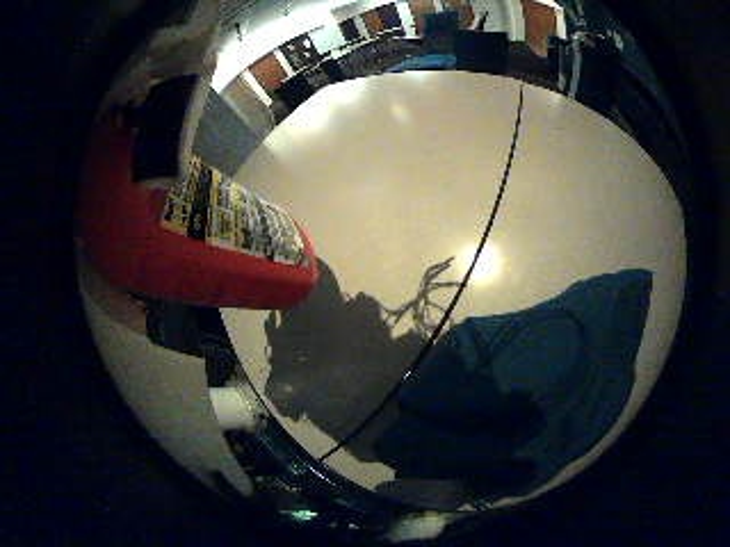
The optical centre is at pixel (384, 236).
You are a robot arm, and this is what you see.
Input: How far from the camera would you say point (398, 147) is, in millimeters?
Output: Roughly 270 mm.
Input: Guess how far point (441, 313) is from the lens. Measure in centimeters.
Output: Roughly 14.5 cm.
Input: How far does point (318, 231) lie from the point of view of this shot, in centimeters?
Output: Roughly 24.5 cm.
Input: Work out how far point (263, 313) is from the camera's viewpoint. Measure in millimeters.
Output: Roughly 215 mm.
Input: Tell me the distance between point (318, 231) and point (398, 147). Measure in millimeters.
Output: Roughly 187 mm.
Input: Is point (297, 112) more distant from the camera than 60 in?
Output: No.
